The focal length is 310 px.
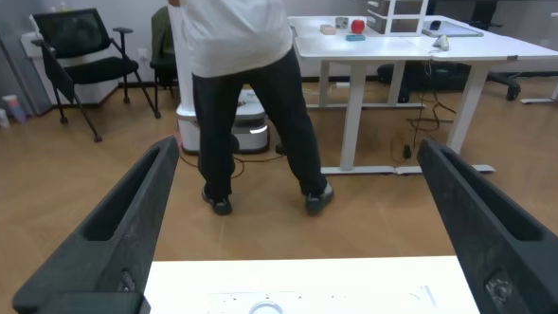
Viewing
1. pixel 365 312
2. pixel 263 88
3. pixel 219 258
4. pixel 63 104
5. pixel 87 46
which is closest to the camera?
pixel 365 312

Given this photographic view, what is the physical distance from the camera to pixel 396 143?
2.121m

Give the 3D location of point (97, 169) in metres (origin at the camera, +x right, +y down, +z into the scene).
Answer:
(-1.135, 0.077, 1.881)

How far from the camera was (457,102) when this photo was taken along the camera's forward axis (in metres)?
2.730

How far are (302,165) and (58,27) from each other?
2.156 m

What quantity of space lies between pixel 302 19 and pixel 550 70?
293.7 cm

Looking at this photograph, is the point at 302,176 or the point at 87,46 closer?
the point at 302,176

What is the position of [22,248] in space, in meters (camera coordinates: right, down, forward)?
(-1.167, 0.414, 1.356)

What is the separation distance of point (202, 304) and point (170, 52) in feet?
8.324

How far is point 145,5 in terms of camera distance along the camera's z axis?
277.9 centimetres

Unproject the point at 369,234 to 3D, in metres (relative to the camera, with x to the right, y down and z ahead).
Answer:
(0.415, 0.359, 1.414)

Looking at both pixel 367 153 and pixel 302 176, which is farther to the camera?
pixel 367 153

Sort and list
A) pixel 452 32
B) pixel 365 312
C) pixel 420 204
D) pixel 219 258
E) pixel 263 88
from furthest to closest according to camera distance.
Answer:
pixel 452 32 > pixel 420 204 > pixel 219 258 > pixel 263 88 > pixel 365 312

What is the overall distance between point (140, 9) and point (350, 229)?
2.696m

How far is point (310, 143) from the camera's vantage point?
1.301 m

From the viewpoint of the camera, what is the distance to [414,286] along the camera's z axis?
0.404m

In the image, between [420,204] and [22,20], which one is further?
[22,20]

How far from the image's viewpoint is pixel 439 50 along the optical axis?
56.75 inches

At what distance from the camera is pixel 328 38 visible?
164.7 cm

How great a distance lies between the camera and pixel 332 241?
1382mm

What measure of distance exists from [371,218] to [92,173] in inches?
64.73

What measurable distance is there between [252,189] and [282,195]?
177mm

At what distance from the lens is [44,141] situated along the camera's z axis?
7.101 feet
